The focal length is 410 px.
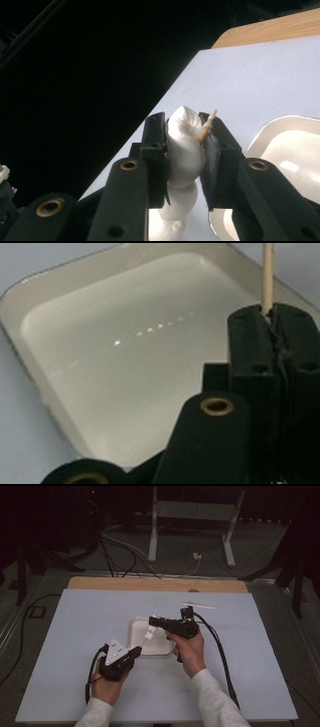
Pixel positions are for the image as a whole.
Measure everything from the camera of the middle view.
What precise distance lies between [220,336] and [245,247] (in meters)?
0.10

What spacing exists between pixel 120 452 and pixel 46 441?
0.04 meters

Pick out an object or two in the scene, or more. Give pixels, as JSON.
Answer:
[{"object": "skewer", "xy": [268, 249]}]

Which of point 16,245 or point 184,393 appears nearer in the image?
point 184,393

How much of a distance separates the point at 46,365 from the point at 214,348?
3.67 inches

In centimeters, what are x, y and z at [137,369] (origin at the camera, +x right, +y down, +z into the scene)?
(-1.1, 0.3, 23.1)

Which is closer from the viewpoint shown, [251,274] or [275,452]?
[275,452]

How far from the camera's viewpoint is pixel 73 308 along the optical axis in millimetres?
267

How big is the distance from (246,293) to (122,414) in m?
0.12

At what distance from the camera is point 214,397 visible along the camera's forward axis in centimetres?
7.5

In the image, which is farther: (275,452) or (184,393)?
(184,393)

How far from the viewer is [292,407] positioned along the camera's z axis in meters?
0.08

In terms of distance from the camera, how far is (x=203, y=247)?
29.1 cm

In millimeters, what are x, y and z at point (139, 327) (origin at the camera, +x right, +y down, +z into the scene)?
(-12, -22, 252)

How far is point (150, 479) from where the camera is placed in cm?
6.7

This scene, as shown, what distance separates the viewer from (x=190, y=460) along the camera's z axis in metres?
0.06

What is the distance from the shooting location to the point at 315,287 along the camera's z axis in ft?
0.88

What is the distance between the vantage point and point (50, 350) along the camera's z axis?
9.65 inches
